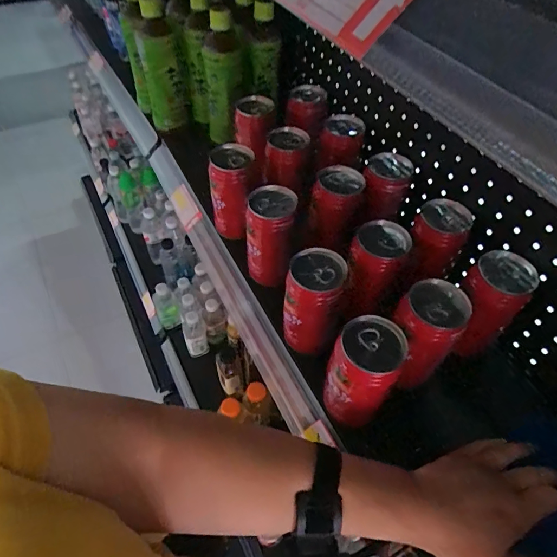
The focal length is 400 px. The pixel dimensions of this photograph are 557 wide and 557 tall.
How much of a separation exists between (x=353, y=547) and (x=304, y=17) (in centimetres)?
66.2

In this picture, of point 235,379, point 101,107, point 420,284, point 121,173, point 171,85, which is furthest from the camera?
point 101,107

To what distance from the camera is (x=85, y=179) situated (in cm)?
258.7

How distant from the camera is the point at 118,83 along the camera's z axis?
111.6 centimetres

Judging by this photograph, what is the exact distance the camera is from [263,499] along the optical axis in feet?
1.056

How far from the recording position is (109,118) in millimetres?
1985

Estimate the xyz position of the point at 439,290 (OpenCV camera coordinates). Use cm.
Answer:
(15.6, 1.2, 39.0)

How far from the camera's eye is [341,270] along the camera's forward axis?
0.405m

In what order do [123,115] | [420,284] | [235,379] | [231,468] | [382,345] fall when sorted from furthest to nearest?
[123,115], [235,379], [420,284], [382,345], [231,468]

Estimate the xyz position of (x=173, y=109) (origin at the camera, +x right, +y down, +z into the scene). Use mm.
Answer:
(-209, -335, 801)

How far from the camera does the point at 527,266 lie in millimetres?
418

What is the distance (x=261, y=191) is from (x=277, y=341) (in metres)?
0.376

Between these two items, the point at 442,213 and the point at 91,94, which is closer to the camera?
the point at 442,213

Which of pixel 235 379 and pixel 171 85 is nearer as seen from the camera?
pixel 171 85

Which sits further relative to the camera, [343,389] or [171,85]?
[171,85]

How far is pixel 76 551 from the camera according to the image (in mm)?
197

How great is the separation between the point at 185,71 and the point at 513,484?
75.9 centimetres

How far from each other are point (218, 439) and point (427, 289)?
9.38 inches

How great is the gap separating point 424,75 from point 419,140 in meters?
0.075

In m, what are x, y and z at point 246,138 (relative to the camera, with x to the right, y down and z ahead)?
(-0.053, -0.227, 0.657)

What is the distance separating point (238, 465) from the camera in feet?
1.051

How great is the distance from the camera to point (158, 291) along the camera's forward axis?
1174mm

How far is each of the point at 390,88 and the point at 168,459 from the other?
487 mm
